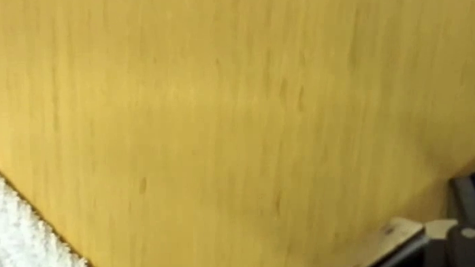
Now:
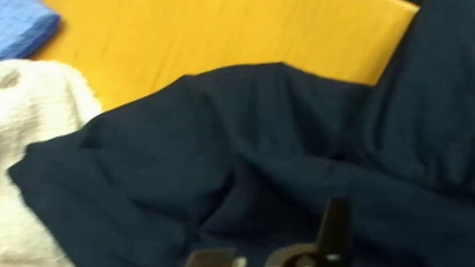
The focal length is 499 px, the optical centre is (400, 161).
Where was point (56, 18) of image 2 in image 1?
out of view
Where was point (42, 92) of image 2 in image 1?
out of view
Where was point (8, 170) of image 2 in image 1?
out of view
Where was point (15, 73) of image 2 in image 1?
out of view
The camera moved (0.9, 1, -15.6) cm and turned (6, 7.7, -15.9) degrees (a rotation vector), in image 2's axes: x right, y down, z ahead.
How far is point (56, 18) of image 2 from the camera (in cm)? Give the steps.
Match in image 1: out of view, so can't triangulate
Depth ≈ 34.1 cm
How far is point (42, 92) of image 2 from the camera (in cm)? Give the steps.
Match in image 1: out of view, so can't triangulate
Depth ≈ 31.4 cm
